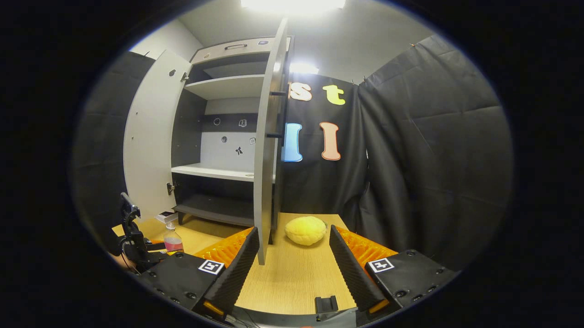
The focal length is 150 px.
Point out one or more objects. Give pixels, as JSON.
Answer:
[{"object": "black cloth wall", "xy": [435, 150]}, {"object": "bright ceiling light", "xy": [292, 3]}, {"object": "plain grey wall", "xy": [366, 40]}]

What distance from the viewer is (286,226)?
63.9 centimetres

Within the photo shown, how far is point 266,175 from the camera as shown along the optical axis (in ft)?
1.096

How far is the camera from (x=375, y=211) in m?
0.830

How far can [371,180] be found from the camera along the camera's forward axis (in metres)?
0.939

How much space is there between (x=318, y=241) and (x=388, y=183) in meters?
0.565

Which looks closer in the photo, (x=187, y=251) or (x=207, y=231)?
(x=187, y=251)

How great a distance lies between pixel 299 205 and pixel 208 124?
2.761 feet

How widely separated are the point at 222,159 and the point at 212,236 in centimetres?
48.4

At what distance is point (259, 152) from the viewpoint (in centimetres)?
26.0

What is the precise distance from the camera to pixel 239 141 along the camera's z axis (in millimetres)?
782

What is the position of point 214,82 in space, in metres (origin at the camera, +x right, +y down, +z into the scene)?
(-0.352, -0.423, 0.502)

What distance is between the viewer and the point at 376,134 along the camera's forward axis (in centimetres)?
90.4

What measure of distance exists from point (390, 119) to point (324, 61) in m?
1.059

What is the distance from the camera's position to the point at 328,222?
85.7cm

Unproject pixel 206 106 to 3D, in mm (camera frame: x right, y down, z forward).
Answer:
(-526, -406, 731)

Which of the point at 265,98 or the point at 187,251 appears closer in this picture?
the point at 265,98

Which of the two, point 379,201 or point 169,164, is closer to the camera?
point 169,164
